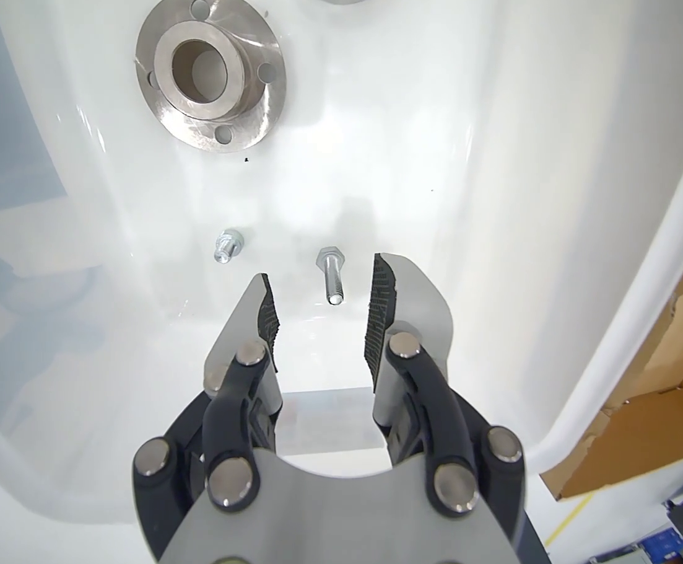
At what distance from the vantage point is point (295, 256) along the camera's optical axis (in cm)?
16.3

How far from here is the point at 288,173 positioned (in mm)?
140

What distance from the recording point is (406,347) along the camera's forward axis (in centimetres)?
8.6

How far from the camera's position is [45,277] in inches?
4.83

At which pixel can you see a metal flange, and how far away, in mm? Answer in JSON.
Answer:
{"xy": [212, 77], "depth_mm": 112}

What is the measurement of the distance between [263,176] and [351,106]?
0.166 ft

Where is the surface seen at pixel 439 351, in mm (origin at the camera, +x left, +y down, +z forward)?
(-29, 22, 92)

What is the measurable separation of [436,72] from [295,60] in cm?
6.0

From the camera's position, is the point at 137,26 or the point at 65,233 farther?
the point at 65,233

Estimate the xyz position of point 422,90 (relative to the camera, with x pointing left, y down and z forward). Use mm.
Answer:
(-35, -84, 128)

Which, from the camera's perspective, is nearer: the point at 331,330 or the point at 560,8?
the point at 560,8

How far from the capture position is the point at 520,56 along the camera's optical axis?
0.409 ft

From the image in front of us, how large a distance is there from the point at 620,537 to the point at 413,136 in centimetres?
537.6

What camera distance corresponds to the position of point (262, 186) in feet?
0.47

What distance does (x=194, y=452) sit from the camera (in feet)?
0.23

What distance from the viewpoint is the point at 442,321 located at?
9.7 cm

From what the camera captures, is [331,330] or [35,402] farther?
[331,330]

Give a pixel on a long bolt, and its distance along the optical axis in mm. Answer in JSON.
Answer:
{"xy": [331, 274], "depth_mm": 146}

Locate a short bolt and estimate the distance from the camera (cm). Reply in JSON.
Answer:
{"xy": [228, 246], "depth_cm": 14.4}

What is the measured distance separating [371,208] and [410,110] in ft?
0.16
